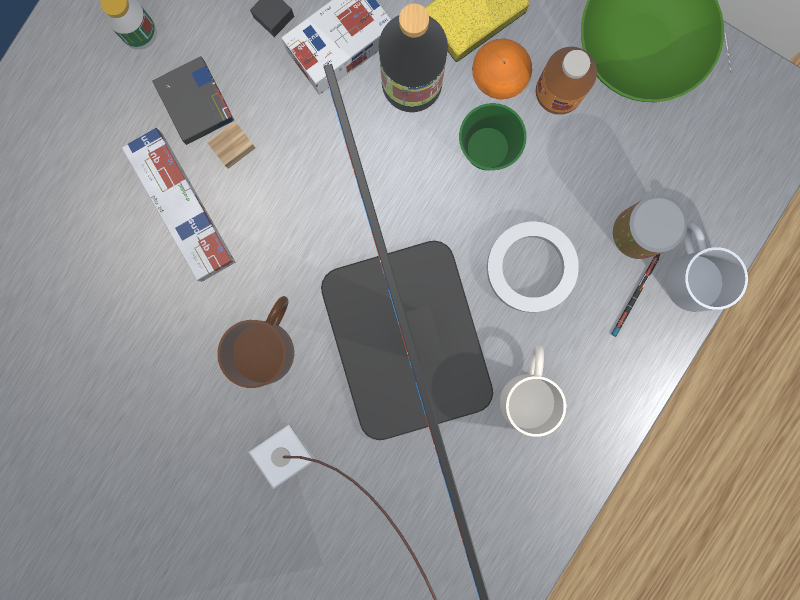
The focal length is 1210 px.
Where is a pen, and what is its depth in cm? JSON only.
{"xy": [635, 295], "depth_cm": 150.1}
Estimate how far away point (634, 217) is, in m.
1.389
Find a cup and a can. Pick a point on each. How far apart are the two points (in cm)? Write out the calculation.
Cup: at (492, 136), depth ~ 151.1 cm
Can: at (650, 227), depth ~ 138.9 cm
Offset in the image plane ~ 21.0 cm
Depth offset = 151.1 - 138.9 = 12.2 cm
Total distance = sqrt(offset in the image plane**2 + depth offset**2) = sqrt(21.0**2 + 12.2**2) = 24.3 cm
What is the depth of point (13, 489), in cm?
150.2
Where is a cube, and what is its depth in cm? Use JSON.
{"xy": [272, 15], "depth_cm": 148.5}
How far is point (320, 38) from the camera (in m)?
1.450
